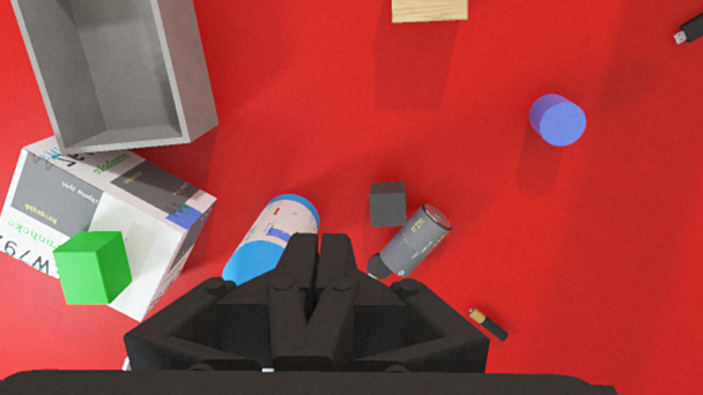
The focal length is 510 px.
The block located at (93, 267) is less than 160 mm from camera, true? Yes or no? No.
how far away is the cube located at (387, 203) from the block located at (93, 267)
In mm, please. 231
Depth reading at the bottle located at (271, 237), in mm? 381
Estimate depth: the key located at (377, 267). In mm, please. 479
